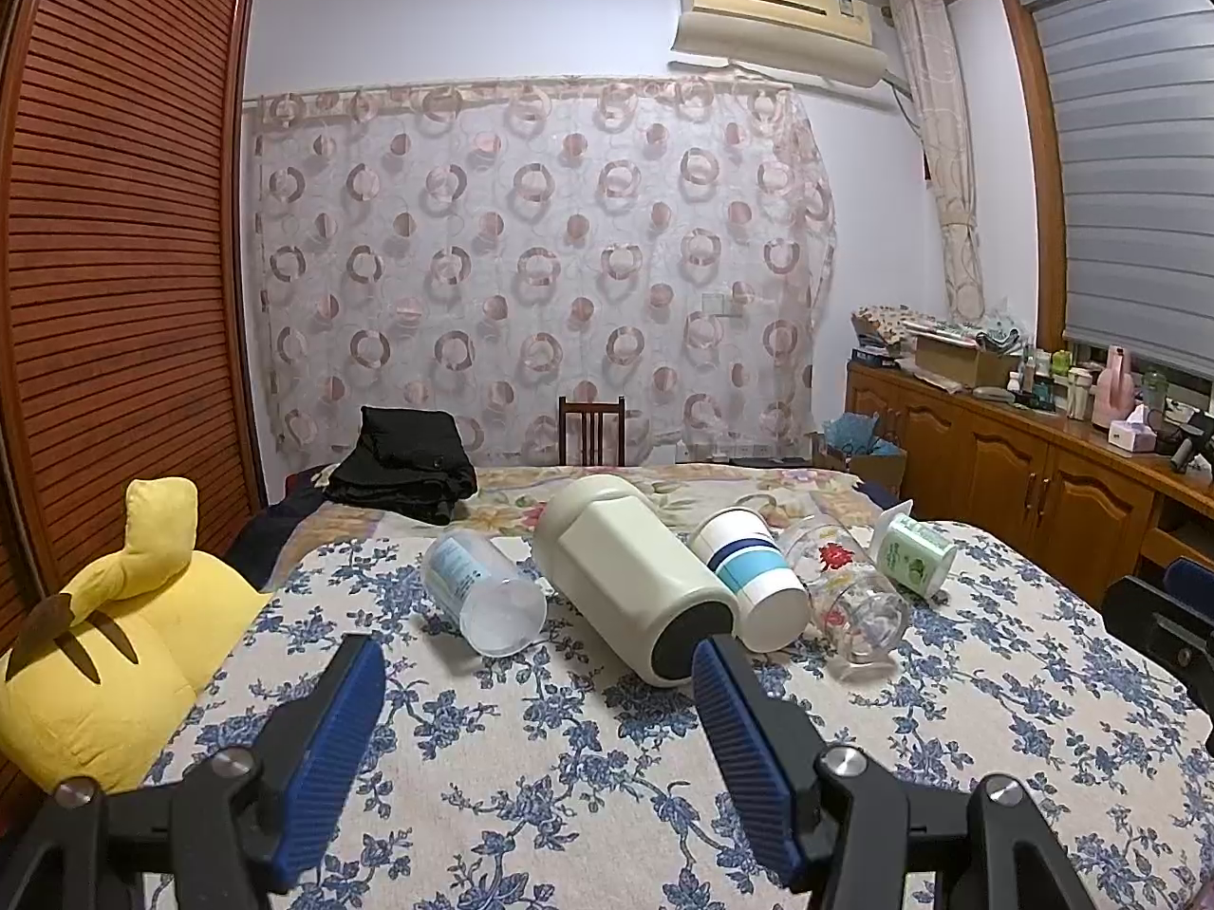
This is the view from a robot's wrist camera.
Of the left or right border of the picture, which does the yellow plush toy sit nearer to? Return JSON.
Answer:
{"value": "left"}
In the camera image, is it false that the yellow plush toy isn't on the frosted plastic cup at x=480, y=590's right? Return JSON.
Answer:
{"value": "no"}
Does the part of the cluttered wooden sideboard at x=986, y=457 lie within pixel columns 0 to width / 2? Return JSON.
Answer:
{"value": "no"}
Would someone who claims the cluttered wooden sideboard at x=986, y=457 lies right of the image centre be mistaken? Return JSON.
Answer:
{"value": "no"}
